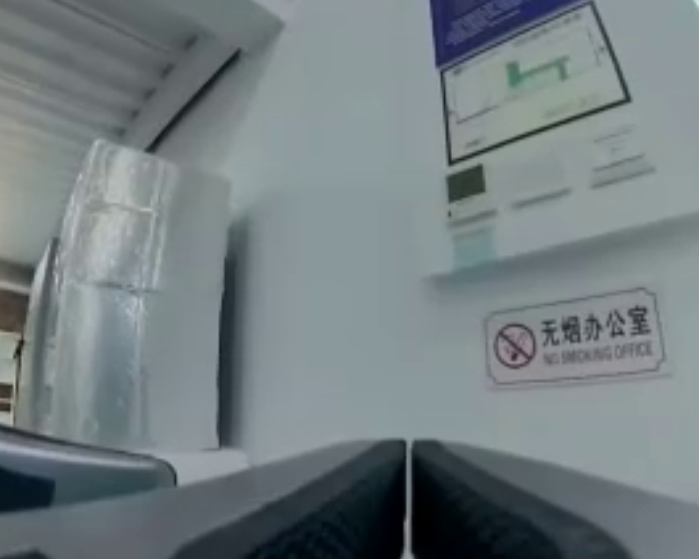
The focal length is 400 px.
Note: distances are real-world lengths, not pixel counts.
Going straight from the spot at pixel (x=151, y=11) to the spot at pixel (x=35, y=156) covers 1960 mm.
Measured from the camera, the spot at pixel (x=555, y=394) is 484 mm away.
Between the spot at pixel (x=478, y=267) and the spot at pixel (x=209, y=206), the lens is nearest to the spot at pixel (x=478, y=267).
The spot at pixel (x=32, y=220) sits 3891 mm from the camera.
The camera is separated from the spot at pixel (x=35, y=156) by 2714 mm.
The depth of the spot at pixel (x=151, y=11) is 1573 mm.
The spot at pixel (x=594, y=301) is at a depth of 467 mm.
